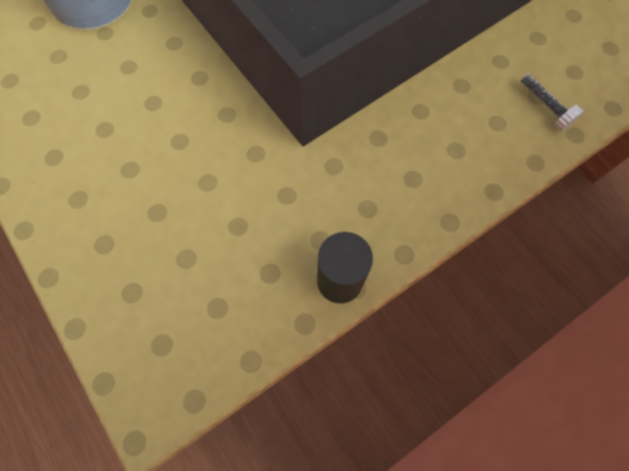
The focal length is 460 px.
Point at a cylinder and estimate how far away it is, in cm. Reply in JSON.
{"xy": [343, 266], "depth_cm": 24.3}
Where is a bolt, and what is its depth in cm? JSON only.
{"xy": [552, 103], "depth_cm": 32.5}
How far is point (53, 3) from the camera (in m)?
0.334
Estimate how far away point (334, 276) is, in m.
0.241
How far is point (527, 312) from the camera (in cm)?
110.9
